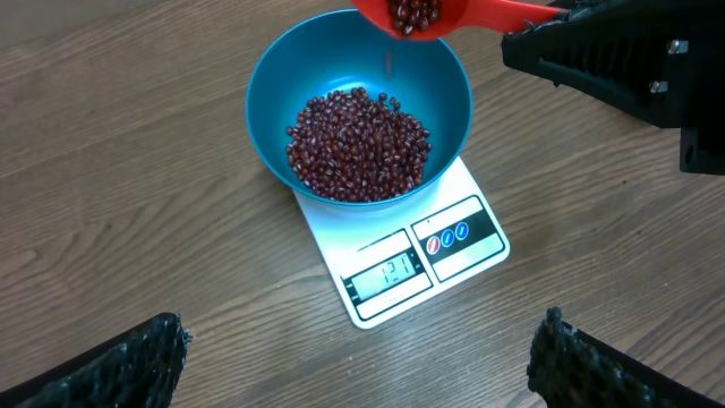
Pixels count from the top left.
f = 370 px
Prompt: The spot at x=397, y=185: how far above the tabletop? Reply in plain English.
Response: It's 59mm up.

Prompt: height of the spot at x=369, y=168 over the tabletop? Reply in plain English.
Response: Its height is 61mm.

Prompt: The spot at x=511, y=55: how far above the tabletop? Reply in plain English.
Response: Its height is 196mm.

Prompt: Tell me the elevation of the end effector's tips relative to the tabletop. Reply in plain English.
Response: The tips are 233mm up.

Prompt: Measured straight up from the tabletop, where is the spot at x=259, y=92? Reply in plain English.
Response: Its height is 97mm.

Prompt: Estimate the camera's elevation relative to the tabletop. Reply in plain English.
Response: It's 334mm up.

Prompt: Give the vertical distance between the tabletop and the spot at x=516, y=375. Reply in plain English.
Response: It's 0mm up.

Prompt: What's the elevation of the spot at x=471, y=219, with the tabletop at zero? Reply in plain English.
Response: Its height is 20mm.

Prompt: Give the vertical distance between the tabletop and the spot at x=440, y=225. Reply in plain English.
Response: Its height is 21mm.

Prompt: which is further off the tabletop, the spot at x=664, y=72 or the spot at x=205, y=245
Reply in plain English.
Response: It's the spot at x=664, y=72.

